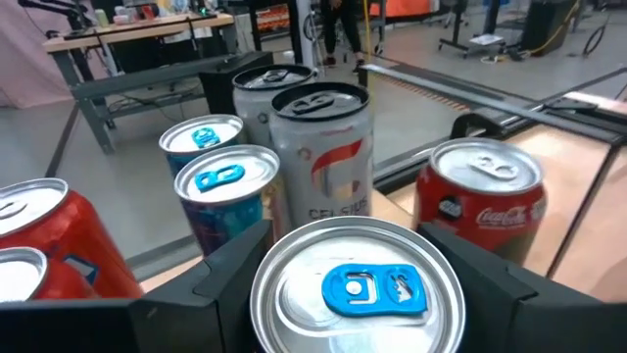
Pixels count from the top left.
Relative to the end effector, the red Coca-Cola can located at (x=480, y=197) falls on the right.
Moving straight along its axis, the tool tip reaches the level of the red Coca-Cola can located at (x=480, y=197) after 4.0 cm.
